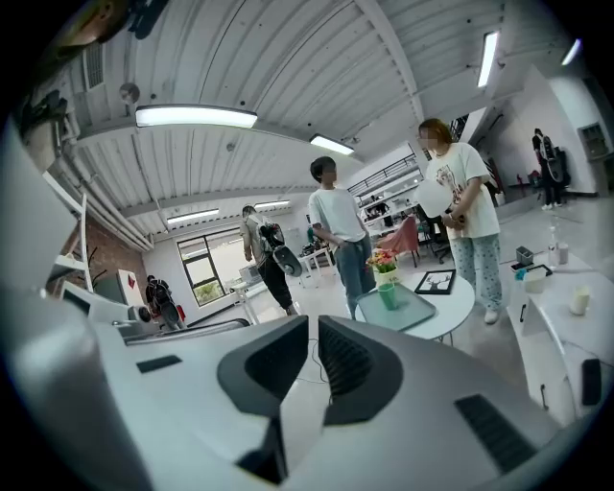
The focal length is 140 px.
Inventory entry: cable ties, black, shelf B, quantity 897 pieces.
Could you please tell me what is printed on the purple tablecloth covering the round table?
There's no tablecloth; the white tabletop is bare.
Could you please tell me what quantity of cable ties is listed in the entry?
The entry lists 897 pieces of cable ties.
i need the depth for pixel <435, 246>
Give it in feet.
8 ft.
How far does pixel <232, 219> lie from the point of view of this shot? Give it in feet.
15 ft.
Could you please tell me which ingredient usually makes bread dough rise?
Yeast
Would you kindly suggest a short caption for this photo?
A gripper's view of a busy workshop
Calculate the distance from pixel <435, 246> to the tray at <411, 312>. Give it in feet.
9 ft.
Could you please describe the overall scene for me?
This is a wide, fisheye view of a bright indoor workspace with a ribbed white ceiling and long strip lights. Several people are standing around the room, two of them near a white table. The dark jaws of a gripper are visible in the foreground.
